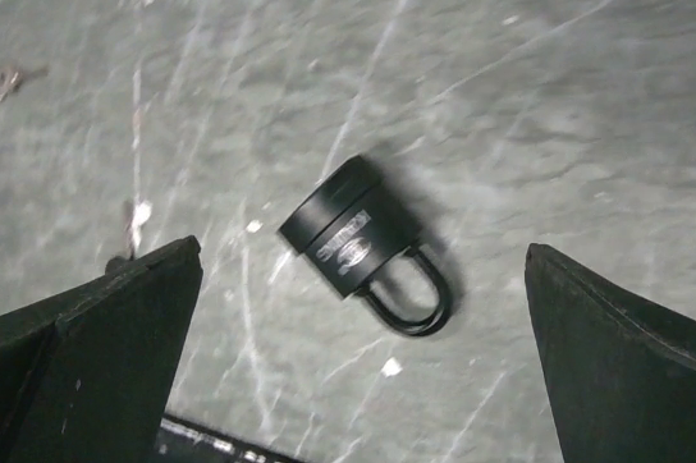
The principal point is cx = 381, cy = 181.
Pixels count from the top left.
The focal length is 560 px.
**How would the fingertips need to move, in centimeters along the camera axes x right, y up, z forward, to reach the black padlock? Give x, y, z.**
(-0.9, -0.3, 10.8)

